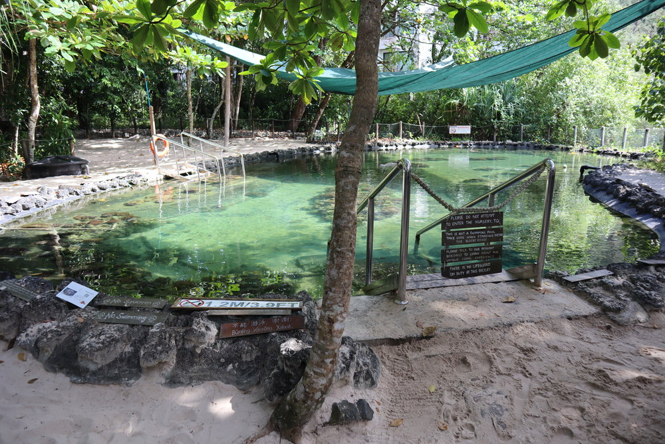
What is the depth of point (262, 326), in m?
1.98
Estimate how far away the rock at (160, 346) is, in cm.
186.1
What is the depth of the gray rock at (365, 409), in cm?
162.2
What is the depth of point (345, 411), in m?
1.59
